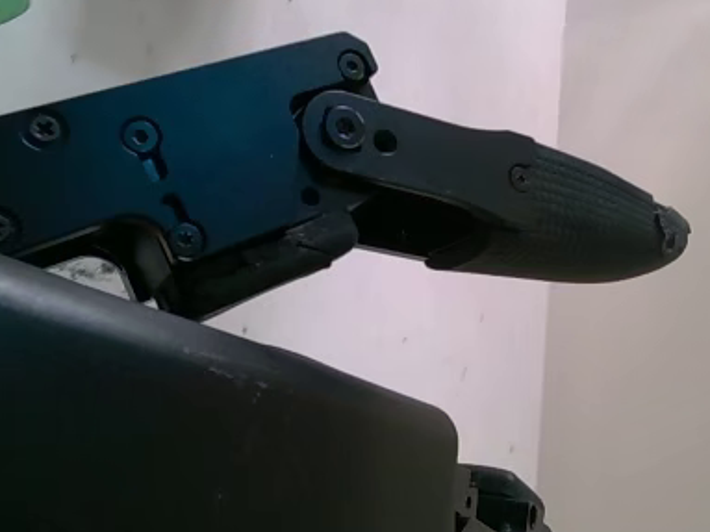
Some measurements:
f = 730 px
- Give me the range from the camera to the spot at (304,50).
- Roughly 9.7 cm.
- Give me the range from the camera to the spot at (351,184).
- Roughly 9.5 cm.
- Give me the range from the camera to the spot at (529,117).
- Roughly 62.6 cm.
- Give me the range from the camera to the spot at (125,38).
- Roughly 23.3 cm.
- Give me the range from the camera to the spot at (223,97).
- Roughly 9.2 cm.
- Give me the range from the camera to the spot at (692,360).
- Roughly 84.4 cm.
